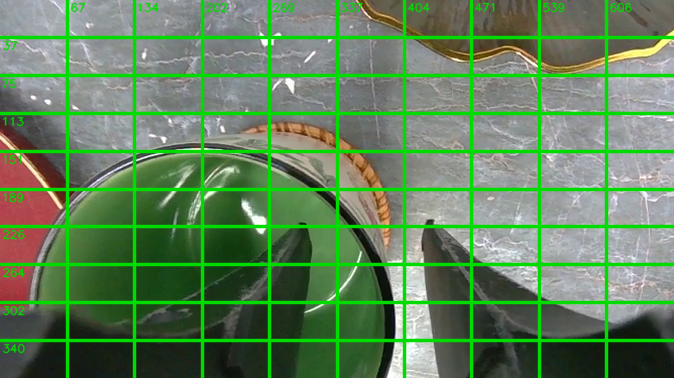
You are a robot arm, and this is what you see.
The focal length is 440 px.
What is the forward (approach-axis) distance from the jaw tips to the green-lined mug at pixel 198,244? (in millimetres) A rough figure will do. ~16 millimeters
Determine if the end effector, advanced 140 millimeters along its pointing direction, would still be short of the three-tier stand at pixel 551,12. no
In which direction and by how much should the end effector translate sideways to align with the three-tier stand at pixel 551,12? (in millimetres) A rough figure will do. right: 82 millimeters
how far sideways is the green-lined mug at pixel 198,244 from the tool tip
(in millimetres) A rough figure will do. left: 72 millimeters
